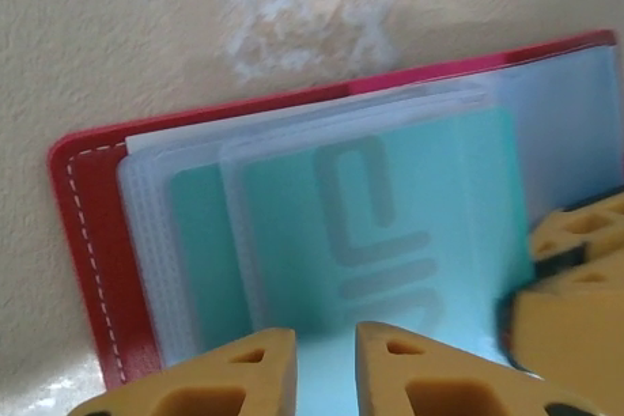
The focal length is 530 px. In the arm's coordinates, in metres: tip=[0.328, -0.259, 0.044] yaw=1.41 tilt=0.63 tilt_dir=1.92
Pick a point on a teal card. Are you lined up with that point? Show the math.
Teal card: pixel (404, 226)
Spot straight below the gripper: (304, 333)
Offset right in the image ≈ 0.019 m
Offset up in the image ≈ 0.019 m
Image right, in the arm's axes = (cos(yaw), sin(yaw)) = (cos(1.41), sin(1.41)) = (0.160, 0.987)
Image up, in the arm's axes = (-sin(yaw), cos(yaw)) = (-0.987, 0.160)
Move = offset right × image right + offset up × image up = 0.019 × (0.160, 0.987) + 0.019 × (-0.987, 0.160) = (-0.016, 0.022) m
Target = tip + move = (0.328, -0.259) + (-0.016, 0.022) = (0.312, -0.237) m
Length of the move = √((-0.016)² + 0.022²) = 0.027 m
Lined up (within 0.02 m)? 0.027 ≥ 0.02, so no
